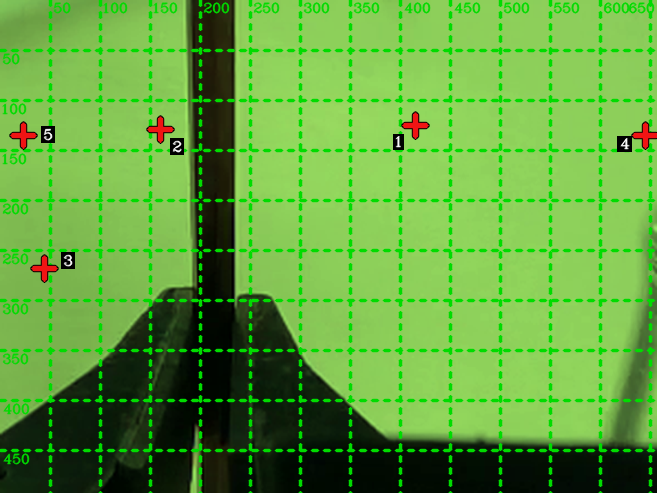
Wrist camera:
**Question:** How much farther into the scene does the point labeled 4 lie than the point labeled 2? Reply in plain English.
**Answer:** With the point labeled 2 set to zero depth, the point labeled 4 sits at 9.6 cm.

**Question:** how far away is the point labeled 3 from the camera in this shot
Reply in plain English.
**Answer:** The z-distance from the camera to the point labeled 3 is 26.8 cm.

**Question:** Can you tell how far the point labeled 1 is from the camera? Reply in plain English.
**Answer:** The depth of the point labeled 1 is 31.9 cm.

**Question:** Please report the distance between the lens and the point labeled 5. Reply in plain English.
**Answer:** The point labeled 5 has a depth from the camera of 25.6 cm.

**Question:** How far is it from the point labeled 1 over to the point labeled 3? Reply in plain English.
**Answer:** As the crow flies, the point labeled 1 to the point labeled 3 is 14.1 cm.

